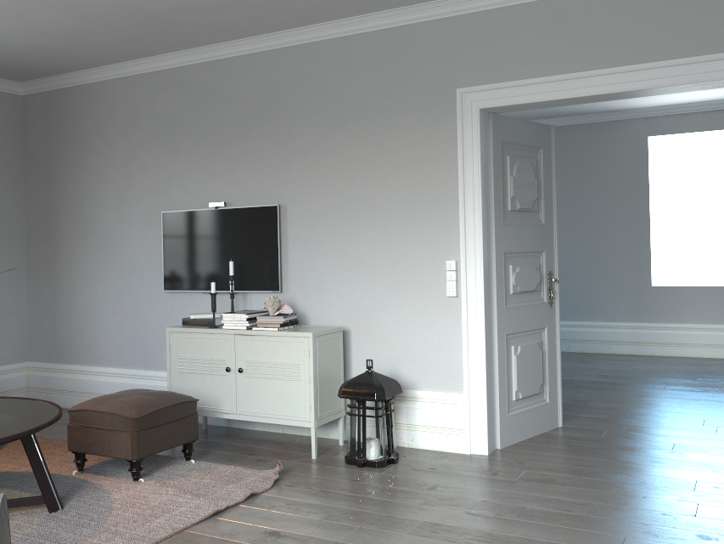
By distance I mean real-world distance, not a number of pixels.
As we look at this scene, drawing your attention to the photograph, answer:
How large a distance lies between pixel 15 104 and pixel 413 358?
4135mm

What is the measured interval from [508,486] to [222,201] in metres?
2.81

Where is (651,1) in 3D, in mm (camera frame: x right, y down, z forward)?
(1552, -1451, 4055)

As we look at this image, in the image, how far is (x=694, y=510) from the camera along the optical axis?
3.57 meters

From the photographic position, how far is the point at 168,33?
16.4 feet

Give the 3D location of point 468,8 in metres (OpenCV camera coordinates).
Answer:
(0.64, -1.58, 4.49)

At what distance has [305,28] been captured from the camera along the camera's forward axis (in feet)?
16.3

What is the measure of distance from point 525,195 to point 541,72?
0.86 m

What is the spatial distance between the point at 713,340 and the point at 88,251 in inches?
253

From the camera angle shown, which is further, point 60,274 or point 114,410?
point 60,274

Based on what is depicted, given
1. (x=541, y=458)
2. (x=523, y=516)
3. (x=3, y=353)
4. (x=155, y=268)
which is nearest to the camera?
(x=523, y=516)

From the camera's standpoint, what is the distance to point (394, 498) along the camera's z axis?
379cm

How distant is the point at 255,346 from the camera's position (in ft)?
15.4

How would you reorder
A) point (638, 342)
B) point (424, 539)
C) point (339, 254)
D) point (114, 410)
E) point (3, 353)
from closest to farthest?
point (424, 539) → point (114, 410) → point (339, 254) → point (3, 353) → point (638, 342)

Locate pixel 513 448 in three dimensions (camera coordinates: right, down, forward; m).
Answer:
(0.93, 1.08, 4.70)

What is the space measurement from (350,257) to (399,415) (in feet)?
3.45

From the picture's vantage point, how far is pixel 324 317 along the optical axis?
16.6 feet

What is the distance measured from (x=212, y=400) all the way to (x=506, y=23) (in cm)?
296

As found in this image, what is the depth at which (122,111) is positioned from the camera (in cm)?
584

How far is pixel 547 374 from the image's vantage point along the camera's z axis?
5.12 m

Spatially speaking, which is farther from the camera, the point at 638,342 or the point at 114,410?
the point at 638,342

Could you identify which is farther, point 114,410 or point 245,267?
point 245,267

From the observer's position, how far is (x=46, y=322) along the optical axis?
6316 millimetres
